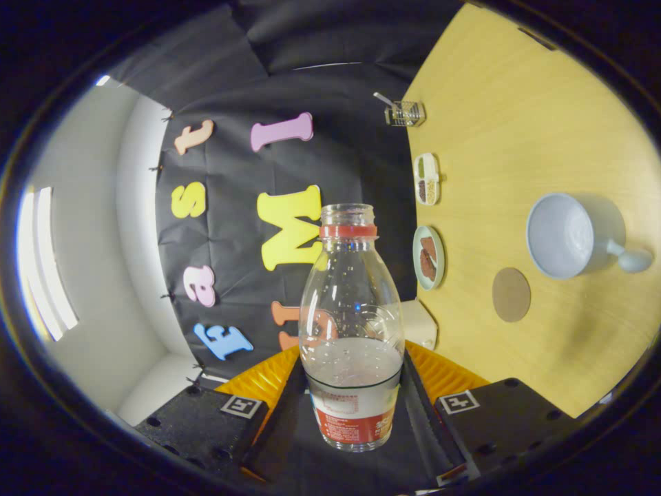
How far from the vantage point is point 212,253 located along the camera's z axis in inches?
38.89

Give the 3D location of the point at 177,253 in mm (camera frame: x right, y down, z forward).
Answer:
(-853, 26, 1044)

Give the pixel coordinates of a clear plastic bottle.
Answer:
[350, 324]

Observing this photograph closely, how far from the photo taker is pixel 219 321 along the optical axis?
104.7 centimetres

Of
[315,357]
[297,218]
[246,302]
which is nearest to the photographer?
[315,357]

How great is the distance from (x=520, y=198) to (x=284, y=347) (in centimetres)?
110.7

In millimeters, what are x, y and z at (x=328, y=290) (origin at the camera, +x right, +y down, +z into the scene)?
(-1, 22, 101)

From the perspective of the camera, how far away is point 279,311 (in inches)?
37.49

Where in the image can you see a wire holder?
[405,113]

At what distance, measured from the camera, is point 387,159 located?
763mm

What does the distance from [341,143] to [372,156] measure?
0.435 feet

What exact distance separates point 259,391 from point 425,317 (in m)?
0.588

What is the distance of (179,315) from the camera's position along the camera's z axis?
1.112 m

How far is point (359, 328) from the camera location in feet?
0.312

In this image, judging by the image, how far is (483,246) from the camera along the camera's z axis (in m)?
0.323

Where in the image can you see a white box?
[420, 324]

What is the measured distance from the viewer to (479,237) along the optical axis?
33.6 cm

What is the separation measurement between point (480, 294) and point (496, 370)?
0.534 ft

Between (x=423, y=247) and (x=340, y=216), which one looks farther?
(x=423, y=247)

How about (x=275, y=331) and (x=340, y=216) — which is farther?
(x=275, y=331)

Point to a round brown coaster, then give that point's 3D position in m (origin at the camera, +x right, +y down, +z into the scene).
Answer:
(511, 294), at (0.257, 0.074, 0.240)

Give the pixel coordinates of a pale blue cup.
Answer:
[562, 234]

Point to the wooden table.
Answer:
[556, 123]
